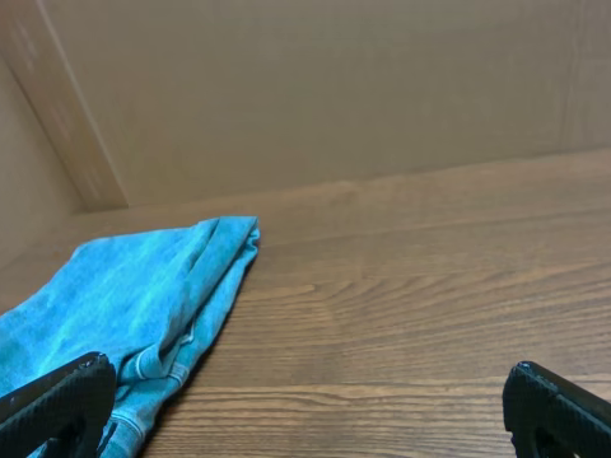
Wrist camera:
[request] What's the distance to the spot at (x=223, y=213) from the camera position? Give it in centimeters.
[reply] Roughly 61.0 centimeters.
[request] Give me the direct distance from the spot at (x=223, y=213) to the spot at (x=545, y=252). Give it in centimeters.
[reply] Roughly 41.6 centimeters.
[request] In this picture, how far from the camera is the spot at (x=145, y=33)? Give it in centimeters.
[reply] Roughly 55.3 centimeters.
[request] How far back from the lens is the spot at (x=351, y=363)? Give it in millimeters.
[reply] Roughly 316 millimeters.
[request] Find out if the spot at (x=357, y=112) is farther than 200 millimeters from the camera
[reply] Yes.
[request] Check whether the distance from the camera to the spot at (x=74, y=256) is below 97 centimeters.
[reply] Yes.
